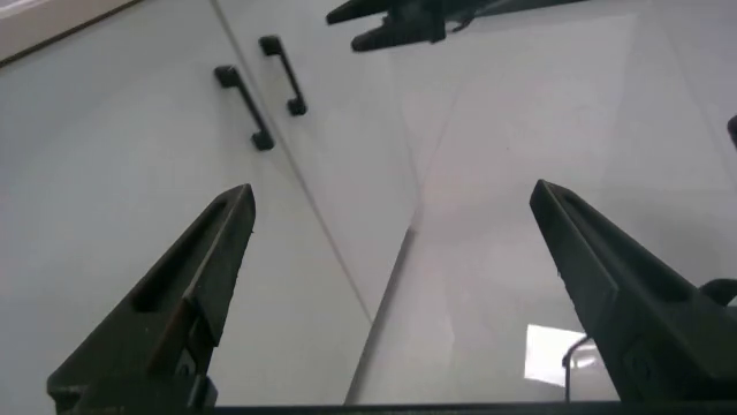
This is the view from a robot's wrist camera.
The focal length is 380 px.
| viewer distance to point 259,50 | 46.1 cm |
| point 329,134 z-depth | 62.5 cm |
| point 109,228 distance from viewpoint | 30.4 cm |
